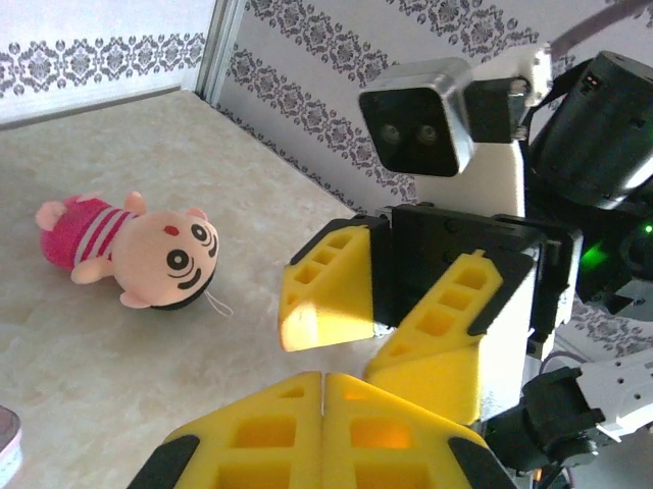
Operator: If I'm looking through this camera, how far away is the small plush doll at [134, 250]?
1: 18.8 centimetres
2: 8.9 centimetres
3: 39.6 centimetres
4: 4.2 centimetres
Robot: 3
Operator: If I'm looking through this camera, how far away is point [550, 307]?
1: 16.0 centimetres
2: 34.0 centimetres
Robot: 1
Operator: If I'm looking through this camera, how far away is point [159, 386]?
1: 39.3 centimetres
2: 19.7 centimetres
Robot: 1
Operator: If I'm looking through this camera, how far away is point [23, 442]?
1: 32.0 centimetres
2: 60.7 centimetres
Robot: 1
